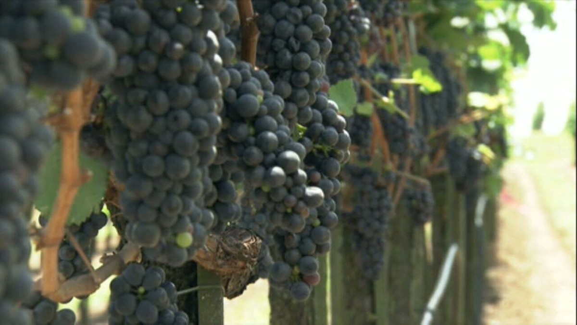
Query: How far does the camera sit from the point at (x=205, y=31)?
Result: Estimated at 93.9 cm.
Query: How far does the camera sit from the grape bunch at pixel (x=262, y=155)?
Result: Estimated at 101.4 cm.
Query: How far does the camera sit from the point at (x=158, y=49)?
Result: Estimated at 90.9 cm.
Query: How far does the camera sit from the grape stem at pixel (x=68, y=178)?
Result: Estimated at 92.8 cm.
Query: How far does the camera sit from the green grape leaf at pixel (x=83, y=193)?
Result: Estimated at 104.2 cm.
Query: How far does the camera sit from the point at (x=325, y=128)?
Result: Estimated at 112.5 cm.
